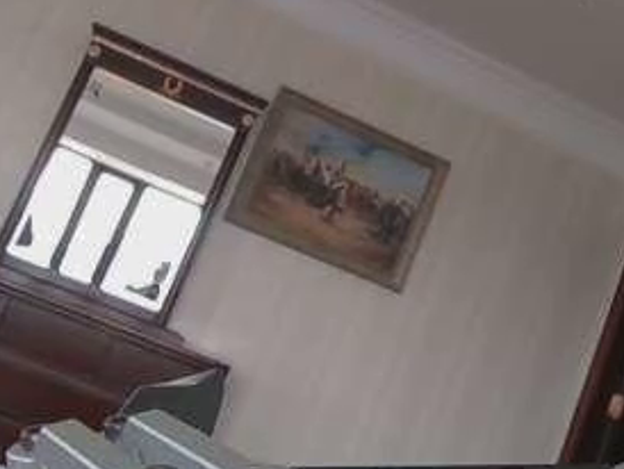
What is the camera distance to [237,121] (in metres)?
3.635

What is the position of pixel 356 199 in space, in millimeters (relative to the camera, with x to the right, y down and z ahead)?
(191, -149, 3765)

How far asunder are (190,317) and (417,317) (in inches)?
37.21

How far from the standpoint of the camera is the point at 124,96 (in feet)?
11.597

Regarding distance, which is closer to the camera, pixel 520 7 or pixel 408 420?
pixel 520 7

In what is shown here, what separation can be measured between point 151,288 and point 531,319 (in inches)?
64.24

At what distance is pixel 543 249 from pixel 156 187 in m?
1.693

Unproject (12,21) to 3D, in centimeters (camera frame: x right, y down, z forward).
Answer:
(-114.6, -82.2, 350.6)

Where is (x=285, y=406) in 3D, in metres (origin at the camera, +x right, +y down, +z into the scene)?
(-0.098, 0.687, 3.673)

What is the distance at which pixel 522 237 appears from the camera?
392.2 cm

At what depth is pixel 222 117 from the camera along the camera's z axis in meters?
3.621

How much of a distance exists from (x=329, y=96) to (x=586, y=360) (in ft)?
5.355

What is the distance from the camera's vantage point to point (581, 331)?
3.960 m

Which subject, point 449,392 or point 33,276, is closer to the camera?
point 33,276

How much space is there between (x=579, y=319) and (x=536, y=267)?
31.1 cm

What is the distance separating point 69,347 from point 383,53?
1.764 meters

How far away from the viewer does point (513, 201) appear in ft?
12.871

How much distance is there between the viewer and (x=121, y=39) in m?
3.487

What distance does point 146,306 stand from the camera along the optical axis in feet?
11.563

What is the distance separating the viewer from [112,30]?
3.476 meters
